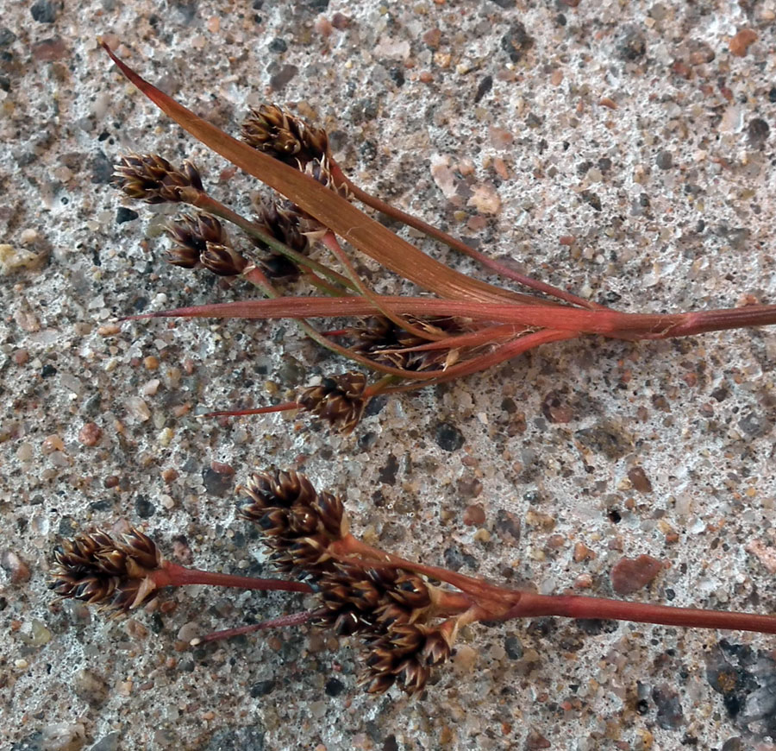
Input: I want to know how far the flowering stem near [220, 580] is from the camera. Roughly is fine.
Output: 11 cm
Input: From this vantage point, how far off is the dry brown leaf blade near [324, 205]? Roughly is fine.
Output: 10 cm
Input: Let me check the distance from the dry brown leaf blade near [324, 205] to the flower cluster near [350, 583]. Roughly is fine.
Output: 3 cm
Input: Estimate the distance between the camera and the embedded pebble near [634, 573]. Roughly is fine.
Output: 12 cm
Input: what is distance of the reddish stem near [460, 245] to the camera
Roughly is fine.
Output: 12 cm
Input: Let me know the depth of the flower cluster near [350, 583]. Roughly is fine.
Output: 10 cm
Input: Quick one: depth of the spot at [601, 105]? Roughly is fine.
Output: 13 cm
Input: Say whether the spot at [760, 379] is located less than 30 cm from the camera that shot this.
Output: Yes
